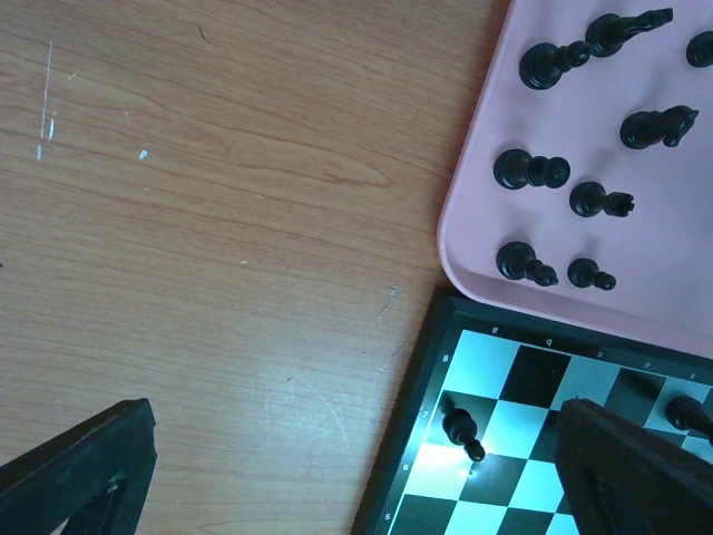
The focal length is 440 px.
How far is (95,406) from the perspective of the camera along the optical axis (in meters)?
0.207

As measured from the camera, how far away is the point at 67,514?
68mm

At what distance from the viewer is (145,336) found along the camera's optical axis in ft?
0.665

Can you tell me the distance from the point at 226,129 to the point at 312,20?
5.8cm

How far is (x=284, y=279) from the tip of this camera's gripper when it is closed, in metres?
0.120

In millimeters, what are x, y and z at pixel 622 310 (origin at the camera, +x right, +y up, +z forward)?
(150, -22, 239)

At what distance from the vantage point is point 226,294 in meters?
0.204

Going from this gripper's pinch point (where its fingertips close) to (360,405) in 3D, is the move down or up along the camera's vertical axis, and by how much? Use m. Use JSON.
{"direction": "down", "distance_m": 0.037}

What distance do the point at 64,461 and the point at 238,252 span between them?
0.139 metres

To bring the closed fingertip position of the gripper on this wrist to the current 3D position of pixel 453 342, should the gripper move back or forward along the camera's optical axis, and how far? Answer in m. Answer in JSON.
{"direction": "forward", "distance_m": 0.117}

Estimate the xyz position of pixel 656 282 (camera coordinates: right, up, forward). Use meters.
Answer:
(0.168, -0.007, 0.238)

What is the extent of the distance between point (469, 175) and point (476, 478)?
161 mm

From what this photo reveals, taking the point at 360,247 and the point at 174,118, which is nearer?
the point at 174,118

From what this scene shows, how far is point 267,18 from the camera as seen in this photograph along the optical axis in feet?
0.585

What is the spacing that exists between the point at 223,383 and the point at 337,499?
0.096 metres

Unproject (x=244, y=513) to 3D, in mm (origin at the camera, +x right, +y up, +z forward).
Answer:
(-59, -133, 237)

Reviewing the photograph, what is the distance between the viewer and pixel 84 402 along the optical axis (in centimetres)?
20.6

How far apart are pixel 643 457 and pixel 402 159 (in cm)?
15.9

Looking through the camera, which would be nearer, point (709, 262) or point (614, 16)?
point (614, 16)

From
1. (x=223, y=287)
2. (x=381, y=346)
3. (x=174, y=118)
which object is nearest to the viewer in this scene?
(x=174, y=118)

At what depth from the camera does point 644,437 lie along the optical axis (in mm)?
71

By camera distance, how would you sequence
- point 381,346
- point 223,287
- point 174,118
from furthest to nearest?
point 381,346 → point 223,287 → point 174,118

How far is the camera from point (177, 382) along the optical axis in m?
0.211

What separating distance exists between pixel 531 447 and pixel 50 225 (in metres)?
0.260

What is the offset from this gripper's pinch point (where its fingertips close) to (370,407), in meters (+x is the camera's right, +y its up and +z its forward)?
(0.009, -0.039, 0.137)

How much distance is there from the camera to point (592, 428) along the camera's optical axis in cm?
8.0

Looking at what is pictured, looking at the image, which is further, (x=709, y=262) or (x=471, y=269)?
(x=709, y=262)
